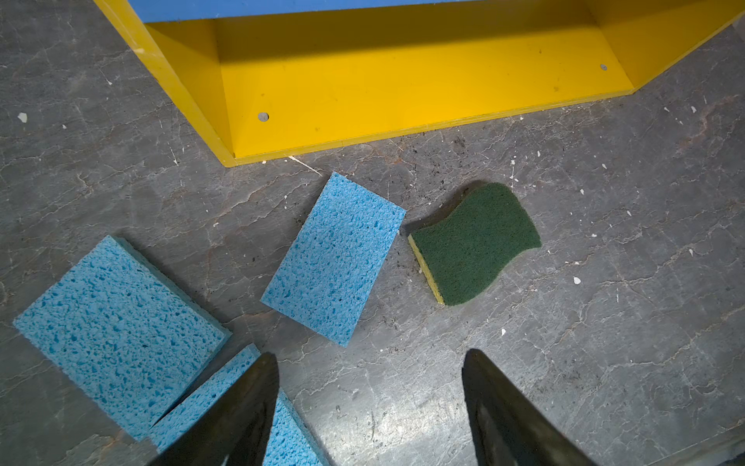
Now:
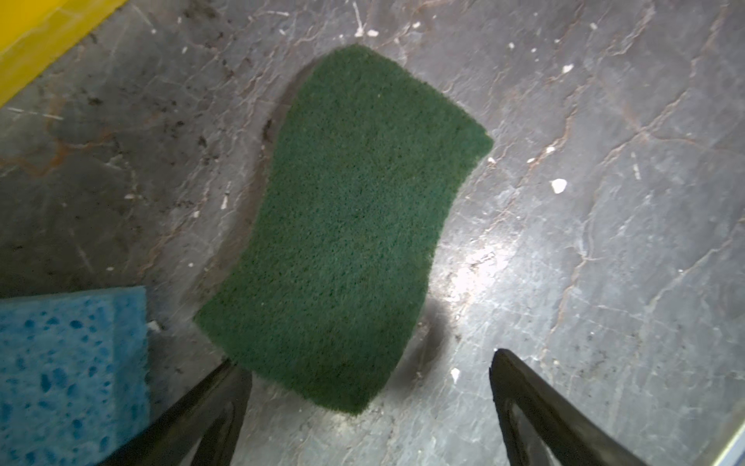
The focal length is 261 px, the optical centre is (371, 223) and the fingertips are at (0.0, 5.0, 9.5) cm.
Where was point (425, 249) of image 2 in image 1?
[502, 262]
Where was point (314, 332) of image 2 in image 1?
[453, 261]
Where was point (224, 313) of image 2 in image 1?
[426, 241]
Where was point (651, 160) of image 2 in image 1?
[626, 297]
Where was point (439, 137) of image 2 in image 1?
[523, 229]
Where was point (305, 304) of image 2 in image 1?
[455, 250]
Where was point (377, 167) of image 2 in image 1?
[497, 224]
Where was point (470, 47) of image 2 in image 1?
[553, 205]
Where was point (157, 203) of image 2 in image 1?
[419, 192]
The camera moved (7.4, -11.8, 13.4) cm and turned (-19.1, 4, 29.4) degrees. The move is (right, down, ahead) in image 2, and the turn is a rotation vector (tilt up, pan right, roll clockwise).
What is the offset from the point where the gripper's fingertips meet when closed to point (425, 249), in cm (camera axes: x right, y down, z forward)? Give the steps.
Same point in image 1: (502, 262)
Lens distortion: small
Without the rotation = (502, 262) rotated by (19.1, -4, -29.4) degrees = (466, 112)
Parallax in y = 112 - 249 = -137 px
Pixels from centre = 112 - 223 = -111 px
Depth = (focal length * move down - pixels from centre * move ahead) / parallax = (261 * (-11.8) - (-111) * 13.4) / (-137) = (-3079.8 - (-1487.4)) / (-137) = -1592.4 / (-137) = 11.6 cm
Right of the camera = (x - centre x) * depth / focal length = (425 - 371) * 11.6 / 261 = 2.4 cm
Down from the camera = (y - centre y) * depth / focal length = (249 - 223) * 11.6 / 261 = 1.2 cm
Offset = (right, down, depth) - fingertips = (2.4, 1.2, 11.6) - (0.0, 5.0, 9.5) = (2.4, -3.8, 2.1) cm
If I closed now, would that point be between the fingertips? no
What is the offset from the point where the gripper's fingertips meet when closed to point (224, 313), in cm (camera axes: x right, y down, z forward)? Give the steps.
Same point in image 1: (426, 241)
Lens distortion: small
Without the rotation = (426, 241) rotated by (19.1, -4, -29.4) degrees = (389, 130)
Parallax in y = 130 - 313 = -183 px
Pixels from centre = 130 - 223 = -93 px
Depth = (focal length * move down - pixels from centre * move ahead) / parallax = (261 * (-11.8) - (-93) * 13.4) / (-183) = (-3079.8 - (-1246.2)) / (-183) = -1833.6 / (-183) = 10.0 cm
Right of the camera ~ -5.6 cm
Down from the camera ~ 3.3 cm
Offset = (right, down, depth) - fingertips = (-5.6, 3.3, 10.0) - (0.0, 5.0, 9.5) = (-5.6, -1.7, 0.5) cm
If I closed now, would that point be between the fingertips? no
